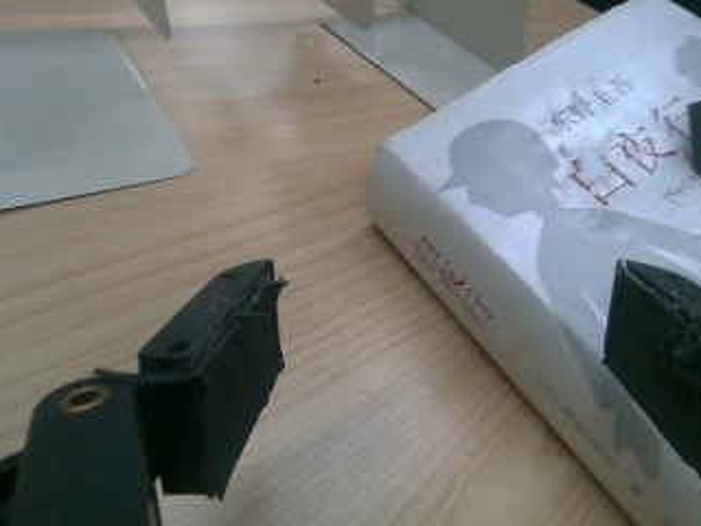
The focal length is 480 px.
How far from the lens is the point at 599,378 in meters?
0.126

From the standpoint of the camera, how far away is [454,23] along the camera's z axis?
342mm

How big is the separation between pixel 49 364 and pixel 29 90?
0.146m

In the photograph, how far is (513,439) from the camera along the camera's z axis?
0.147 m

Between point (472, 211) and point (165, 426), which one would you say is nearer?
point (165, 426)

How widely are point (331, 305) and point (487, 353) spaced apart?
0.059 meters

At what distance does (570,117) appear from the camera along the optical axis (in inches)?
6.65

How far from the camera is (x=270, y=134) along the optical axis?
0.236 metres

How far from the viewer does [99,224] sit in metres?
0.181

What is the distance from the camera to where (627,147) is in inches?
6.32

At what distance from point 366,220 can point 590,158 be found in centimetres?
9.1

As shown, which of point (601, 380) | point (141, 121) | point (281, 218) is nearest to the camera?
point (601, 380)

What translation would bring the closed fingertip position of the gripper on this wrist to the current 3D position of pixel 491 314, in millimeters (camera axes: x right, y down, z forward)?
(26, 9, 37)

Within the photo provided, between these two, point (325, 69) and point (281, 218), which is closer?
point (281, 218)

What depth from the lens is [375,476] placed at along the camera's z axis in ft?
0.440

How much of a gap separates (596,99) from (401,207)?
0.084 meters

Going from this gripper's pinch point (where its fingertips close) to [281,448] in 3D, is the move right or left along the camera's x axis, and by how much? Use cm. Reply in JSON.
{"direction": "left", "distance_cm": 3.9}

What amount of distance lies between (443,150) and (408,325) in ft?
0.212

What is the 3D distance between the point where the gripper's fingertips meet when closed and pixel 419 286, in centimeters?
7.3

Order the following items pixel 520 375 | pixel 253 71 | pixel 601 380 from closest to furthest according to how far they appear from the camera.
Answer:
pixel 601 380
pixel 520 375
pixel 253 71

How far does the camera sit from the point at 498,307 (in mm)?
147

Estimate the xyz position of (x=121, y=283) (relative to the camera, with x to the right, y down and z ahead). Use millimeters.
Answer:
(-76, 7, 165)

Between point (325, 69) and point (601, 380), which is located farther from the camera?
point (325, 69)

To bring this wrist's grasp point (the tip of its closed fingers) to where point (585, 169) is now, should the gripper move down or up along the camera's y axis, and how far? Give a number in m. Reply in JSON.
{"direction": "up", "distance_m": 0.040}

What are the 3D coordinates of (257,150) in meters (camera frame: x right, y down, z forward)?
(-0.043, -0.053, 0.226)

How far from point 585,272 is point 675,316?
73 millimetres

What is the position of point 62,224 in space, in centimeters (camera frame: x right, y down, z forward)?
(-10.2, -1.4, 17.8)
